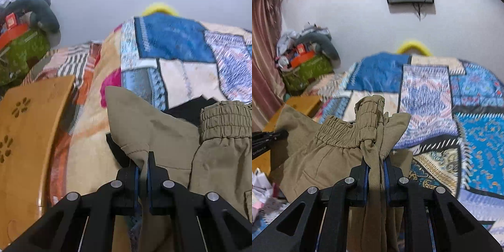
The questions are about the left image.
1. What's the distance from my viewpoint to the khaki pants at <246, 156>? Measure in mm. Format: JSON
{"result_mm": 111}
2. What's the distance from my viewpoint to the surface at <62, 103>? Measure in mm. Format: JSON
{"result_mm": 322}
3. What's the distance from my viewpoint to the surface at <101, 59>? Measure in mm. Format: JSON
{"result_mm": 388}
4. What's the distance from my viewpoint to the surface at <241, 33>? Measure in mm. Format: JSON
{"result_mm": 293}
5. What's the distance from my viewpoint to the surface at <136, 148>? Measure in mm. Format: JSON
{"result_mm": 100}
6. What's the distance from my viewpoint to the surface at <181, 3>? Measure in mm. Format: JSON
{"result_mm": 733}
